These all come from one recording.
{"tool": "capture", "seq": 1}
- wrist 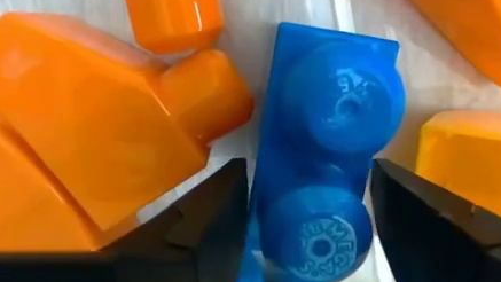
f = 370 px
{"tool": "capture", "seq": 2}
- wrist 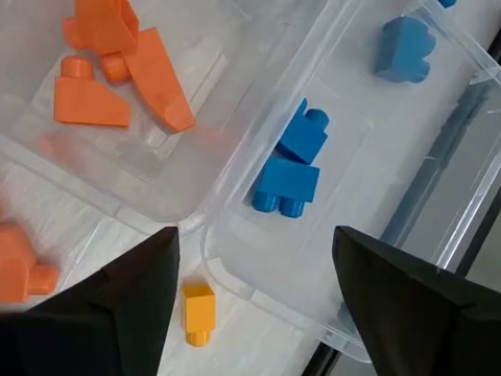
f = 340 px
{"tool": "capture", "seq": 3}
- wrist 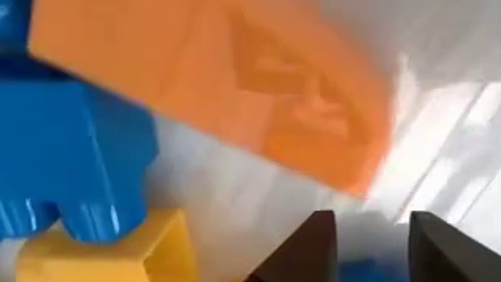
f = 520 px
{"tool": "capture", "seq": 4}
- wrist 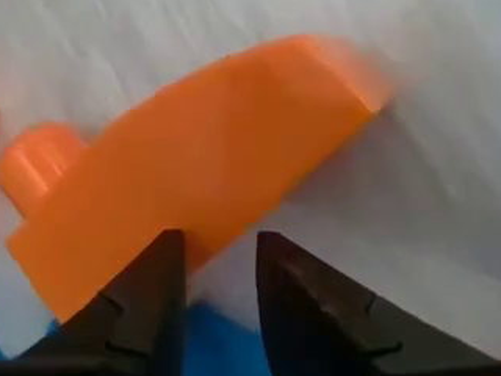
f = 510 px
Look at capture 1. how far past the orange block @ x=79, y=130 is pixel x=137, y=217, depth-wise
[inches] 1.2 in
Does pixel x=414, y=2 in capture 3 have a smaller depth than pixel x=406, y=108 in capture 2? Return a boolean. True
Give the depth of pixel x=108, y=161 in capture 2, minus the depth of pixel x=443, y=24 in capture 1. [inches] 8.4 in
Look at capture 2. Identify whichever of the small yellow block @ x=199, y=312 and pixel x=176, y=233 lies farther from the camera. The small yellow block @ x=199, y=312
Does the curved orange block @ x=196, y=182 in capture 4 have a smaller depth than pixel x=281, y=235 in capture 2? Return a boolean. True
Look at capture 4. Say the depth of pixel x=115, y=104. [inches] 5.8 in
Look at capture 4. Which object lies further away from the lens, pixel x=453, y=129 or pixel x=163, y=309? Pixel x=453, y=129
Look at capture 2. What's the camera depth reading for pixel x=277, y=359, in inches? 16.5 in
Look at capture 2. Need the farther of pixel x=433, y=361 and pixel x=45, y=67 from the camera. Pixel x=45, y=67
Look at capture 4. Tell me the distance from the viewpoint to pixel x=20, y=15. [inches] 6.0 in
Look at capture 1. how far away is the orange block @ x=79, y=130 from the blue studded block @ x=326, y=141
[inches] 2.8 in
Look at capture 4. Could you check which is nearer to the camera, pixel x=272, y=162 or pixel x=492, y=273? Pixel x=272, y=162
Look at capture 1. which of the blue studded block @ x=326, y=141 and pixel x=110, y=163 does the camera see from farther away Pixel x=110, y=163
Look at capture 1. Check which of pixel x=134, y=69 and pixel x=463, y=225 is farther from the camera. Pixel x=134, y=69
